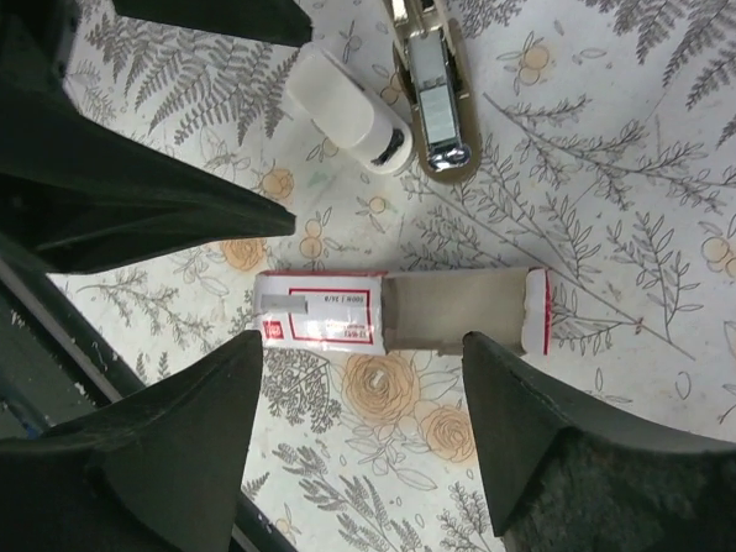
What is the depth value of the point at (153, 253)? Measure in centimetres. 16.9 cm.
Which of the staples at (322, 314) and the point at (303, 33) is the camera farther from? The staples at (322, 314).
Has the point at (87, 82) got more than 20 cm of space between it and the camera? Yes.
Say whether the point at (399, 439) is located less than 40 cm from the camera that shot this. Yes.
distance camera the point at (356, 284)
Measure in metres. 0.222 m.
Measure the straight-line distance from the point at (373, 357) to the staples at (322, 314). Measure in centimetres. 3.5 cm.
